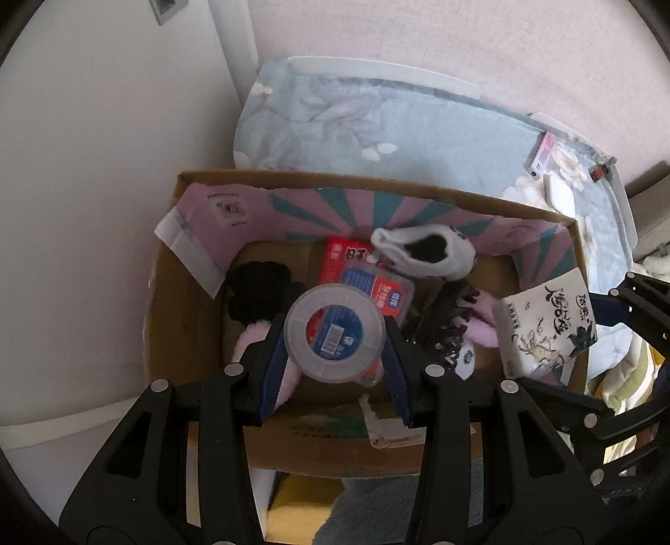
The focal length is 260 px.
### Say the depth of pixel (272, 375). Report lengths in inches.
around 3.2 in

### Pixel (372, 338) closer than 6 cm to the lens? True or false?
false

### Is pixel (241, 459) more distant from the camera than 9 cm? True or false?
false

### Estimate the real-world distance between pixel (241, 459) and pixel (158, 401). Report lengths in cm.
around 3.2 cm

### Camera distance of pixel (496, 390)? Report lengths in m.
around 0.062 m

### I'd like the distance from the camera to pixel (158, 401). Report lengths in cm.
around 5.6 cm

